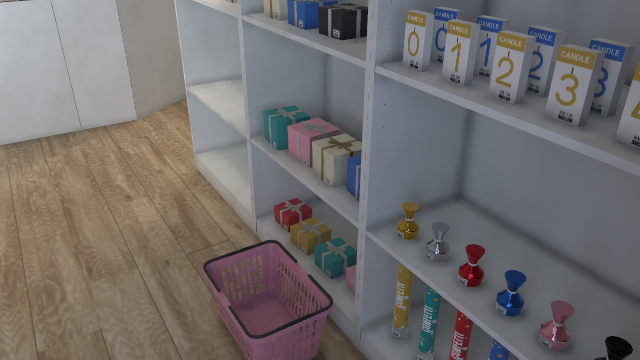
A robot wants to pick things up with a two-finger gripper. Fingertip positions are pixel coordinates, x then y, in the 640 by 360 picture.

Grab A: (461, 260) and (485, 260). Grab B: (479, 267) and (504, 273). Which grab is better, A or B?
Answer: A

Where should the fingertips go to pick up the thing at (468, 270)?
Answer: [[459, 258], [486, 263]]

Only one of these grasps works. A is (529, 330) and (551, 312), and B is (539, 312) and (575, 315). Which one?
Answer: B

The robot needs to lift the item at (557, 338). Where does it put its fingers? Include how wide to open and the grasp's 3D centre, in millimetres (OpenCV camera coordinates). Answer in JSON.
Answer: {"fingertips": [[542, 314], [576, 326]], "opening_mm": 67, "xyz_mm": [504, 296, 1053]}

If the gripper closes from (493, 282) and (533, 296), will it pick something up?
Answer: Yes

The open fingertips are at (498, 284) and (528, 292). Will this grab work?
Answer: Yes

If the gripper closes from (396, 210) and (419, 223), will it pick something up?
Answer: Yes

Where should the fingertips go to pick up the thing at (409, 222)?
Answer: [[397, 215], [421, 218]]

